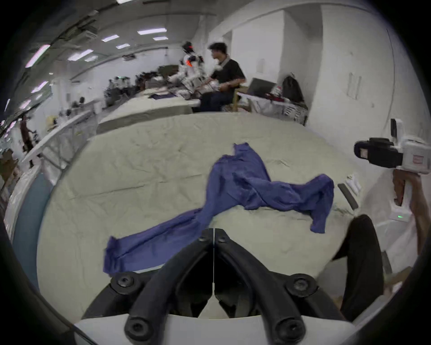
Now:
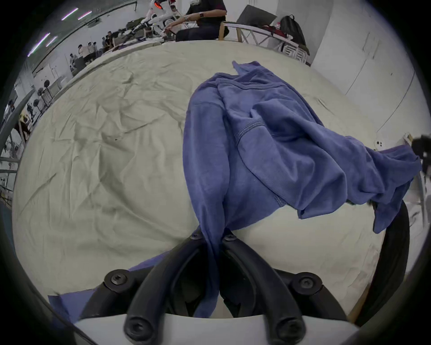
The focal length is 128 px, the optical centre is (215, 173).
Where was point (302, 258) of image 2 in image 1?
[247, 222]
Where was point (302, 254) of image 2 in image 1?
[247, 221]
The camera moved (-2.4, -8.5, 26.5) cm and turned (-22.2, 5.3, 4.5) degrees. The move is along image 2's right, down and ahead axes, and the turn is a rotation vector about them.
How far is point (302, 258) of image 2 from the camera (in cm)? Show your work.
Same point in image 1: (247, 222)
Lens distortion: too large to triangulate
Depth ≈ 8.4 cm
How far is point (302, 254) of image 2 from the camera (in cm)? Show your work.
Same point in image 1: (247, 221)
Lens distortion: too large to triangulate
Depth ≈ 8.7 cm
